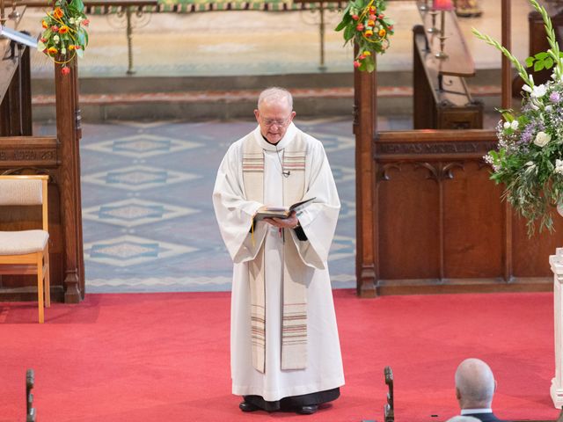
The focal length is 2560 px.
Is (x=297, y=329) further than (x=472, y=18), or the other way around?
(x=472, y=18)

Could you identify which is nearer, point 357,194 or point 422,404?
point 422,404

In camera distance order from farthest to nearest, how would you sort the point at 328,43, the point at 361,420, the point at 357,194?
the point at 328,43 → the point at 357,194 → the point at 361,420

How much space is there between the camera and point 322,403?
14.6 meters

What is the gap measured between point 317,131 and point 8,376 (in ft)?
49.7

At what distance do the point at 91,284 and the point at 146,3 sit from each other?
42.3ft

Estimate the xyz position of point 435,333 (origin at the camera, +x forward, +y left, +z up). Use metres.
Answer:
(17.34, -1.04, -0.83)

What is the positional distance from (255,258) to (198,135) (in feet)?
53.7

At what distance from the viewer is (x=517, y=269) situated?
1934 centimetres

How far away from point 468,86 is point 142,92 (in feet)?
46.7

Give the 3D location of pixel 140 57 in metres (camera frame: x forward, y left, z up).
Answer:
(36.03, 1.99, 2.16)

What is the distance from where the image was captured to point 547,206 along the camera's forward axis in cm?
1413

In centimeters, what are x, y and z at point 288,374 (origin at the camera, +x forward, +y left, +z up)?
(1434, -4, -91)

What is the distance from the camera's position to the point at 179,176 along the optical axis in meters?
27.1

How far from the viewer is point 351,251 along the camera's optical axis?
22.2 m

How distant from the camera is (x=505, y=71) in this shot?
1869 centimetres

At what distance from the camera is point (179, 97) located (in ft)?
109

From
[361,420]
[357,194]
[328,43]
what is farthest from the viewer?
[328,43]

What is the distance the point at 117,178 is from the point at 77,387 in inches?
457

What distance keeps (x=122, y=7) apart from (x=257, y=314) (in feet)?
67.2

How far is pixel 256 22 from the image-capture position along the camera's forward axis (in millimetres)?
39281

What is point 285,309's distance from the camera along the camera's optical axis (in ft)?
46.9

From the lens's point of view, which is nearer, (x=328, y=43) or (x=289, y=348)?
(x=289, y=348)
